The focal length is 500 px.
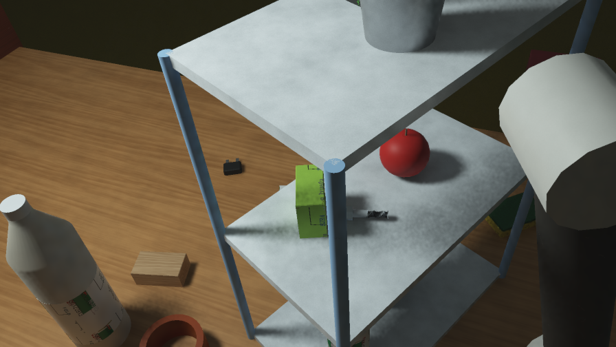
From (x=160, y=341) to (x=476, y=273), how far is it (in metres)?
0.524

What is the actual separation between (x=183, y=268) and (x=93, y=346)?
18.1 centimetres

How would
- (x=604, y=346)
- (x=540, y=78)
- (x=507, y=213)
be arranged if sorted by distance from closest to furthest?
(x=540, y=78) < (x=604, y=346) < (x=507, y=213)

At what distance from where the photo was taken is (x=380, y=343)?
0.756 meters

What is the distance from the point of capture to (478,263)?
2.777ft

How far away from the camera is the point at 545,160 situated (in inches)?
11.25

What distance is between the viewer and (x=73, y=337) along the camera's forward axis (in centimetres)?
74.8

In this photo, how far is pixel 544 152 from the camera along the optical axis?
28.8 cm

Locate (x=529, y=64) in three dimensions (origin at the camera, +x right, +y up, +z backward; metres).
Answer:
(1.008, 0.495, -2.269)

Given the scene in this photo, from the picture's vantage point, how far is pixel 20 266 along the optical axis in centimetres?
62.6

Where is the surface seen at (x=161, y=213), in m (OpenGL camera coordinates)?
(-0.294, -0.081, -1.000)

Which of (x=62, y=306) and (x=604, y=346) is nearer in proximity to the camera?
(x=604, y=346)

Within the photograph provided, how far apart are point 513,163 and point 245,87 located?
42.3 cm

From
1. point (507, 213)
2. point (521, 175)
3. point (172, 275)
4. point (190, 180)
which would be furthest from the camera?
point (190, 180)

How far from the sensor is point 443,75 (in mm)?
386

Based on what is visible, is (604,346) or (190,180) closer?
(604,346)

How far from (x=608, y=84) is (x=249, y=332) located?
2.062ft

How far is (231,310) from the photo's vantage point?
0.830 meters

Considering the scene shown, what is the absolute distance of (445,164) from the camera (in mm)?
670

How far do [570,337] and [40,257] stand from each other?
1.962ft

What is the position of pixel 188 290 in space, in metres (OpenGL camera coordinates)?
(-0.207, -0.202, -0.865)

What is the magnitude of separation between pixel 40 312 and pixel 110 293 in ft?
0.641
